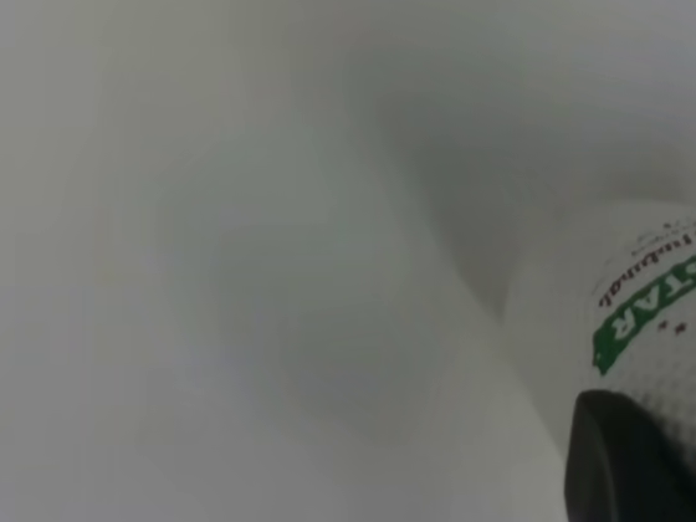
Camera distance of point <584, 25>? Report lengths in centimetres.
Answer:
Roughly 22 centimetres from the viewpoint.
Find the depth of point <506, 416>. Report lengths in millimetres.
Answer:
Looks like 239 millimetres.
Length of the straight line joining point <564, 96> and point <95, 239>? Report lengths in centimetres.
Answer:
approx 15 centimetres
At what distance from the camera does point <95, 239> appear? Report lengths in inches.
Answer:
Somewhere near 10 inches.
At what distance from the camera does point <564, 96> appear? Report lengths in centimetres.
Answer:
That's 23 centimetres.
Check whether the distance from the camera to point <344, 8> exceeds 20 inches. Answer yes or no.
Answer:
No
